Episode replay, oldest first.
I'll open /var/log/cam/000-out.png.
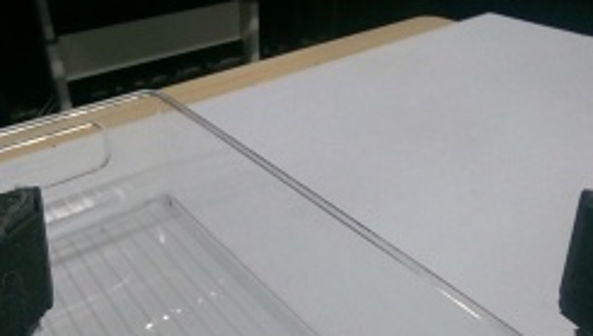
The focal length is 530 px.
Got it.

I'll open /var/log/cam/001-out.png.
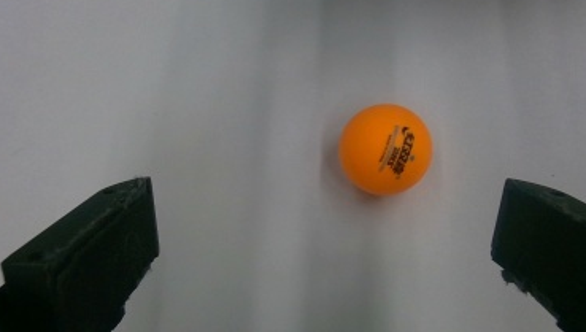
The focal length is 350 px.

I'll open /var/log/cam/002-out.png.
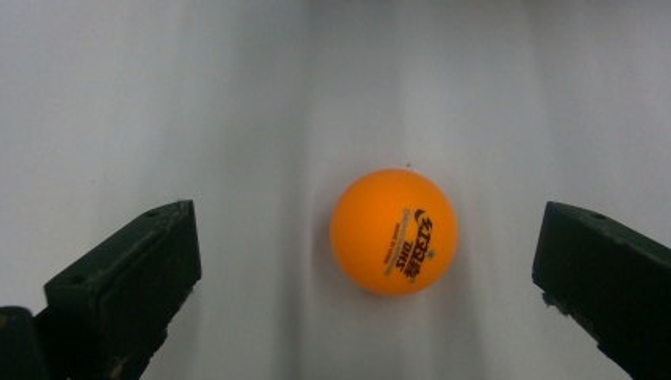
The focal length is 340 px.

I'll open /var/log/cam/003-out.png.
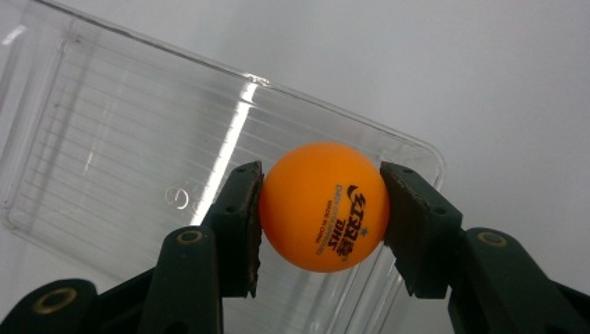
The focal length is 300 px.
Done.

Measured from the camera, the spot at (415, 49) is 18.4 centimetres away.
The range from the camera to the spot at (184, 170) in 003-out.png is 20.7 centimetres.
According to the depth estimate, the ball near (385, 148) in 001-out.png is 13.6 centimetres from the camera.
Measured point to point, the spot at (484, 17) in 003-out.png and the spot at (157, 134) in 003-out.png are 22.0 centimetres apart.
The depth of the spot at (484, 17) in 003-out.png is 17.7 centimetres.
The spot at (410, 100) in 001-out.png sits 18.1 centimetres from the camera.
